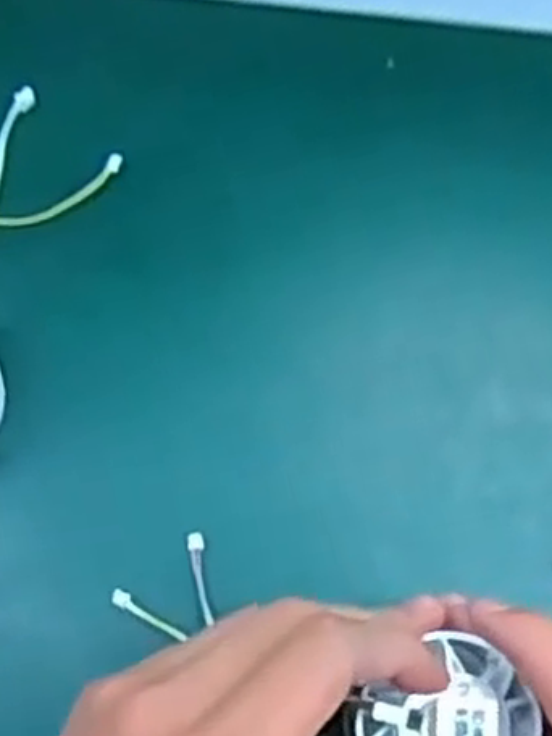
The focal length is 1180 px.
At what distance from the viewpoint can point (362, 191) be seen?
40.3 centimetres

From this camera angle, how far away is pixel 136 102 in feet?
1.316

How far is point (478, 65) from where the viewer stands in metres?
0.390

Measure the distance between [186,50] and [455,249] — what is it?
110 mm

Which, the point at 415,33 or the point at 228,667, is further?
the point at 415,33

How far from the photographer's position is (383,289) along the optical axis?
404 mm

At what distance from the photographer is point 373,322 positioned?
1.330 feet

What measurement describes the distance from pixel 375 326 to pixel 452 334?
1.03 inches

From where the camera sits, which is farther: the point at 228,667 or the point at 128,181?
the point at 128,181

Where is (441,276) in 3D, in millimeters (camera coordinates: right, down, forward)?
(54, -29, 399)

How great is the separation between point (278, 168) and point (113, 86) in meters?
0.061

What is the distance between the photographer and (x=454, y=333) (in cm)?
39.8

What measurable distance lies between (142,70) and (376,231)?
94 millimetres

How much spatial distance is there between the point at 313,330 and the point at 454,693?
0.148 metres

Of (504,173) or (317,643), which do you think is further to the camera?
(504,173)

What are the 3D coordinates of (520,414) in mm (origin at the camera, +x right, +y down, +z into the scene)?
(79, 15, 386)

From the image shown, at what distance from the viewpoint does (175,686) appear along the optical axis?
273mm

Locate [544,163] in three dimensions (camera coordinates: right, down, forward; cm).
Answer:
(8.4, -6.3, 38.8)

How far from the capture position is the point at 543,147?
0.388m

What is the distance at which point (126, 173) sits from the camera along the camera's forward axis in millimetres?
400

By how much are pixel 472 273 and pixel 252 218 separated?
75mm
